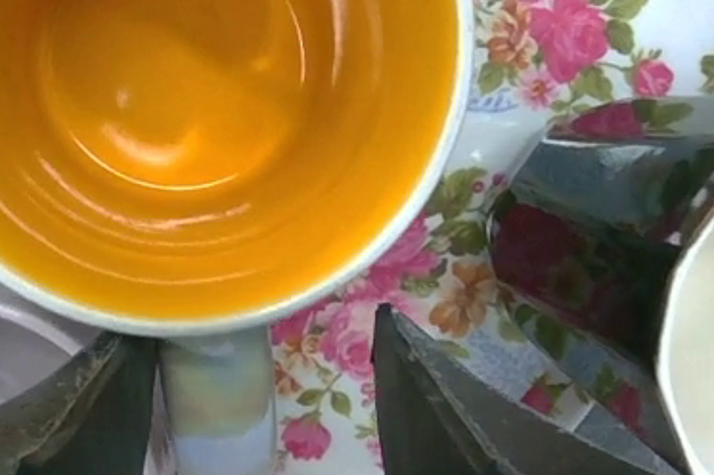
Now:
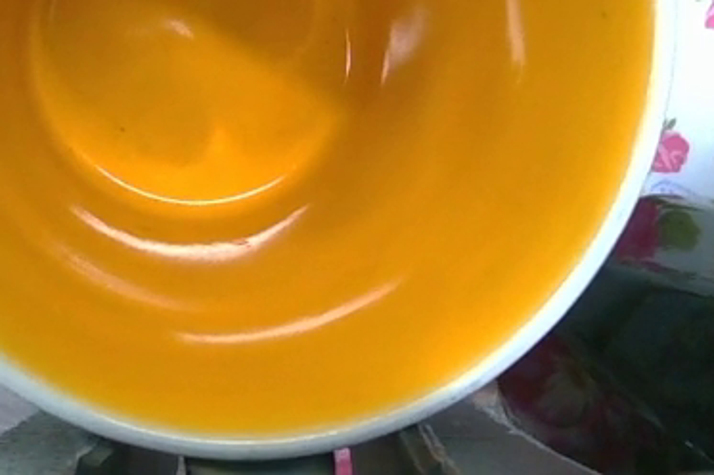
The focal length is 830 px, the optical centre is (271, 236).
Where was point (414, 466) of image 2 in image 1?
on the gripper
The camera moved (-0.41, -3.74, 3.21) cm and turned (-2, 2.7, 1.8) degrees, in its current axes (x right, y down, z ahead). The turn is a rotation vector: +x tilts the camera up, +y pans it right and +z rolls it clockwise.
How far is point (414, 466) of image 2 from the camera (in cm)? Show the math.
In image 1: it moves with the camera, so can't triangulate
Depth by eye ≈ 8.0 cm
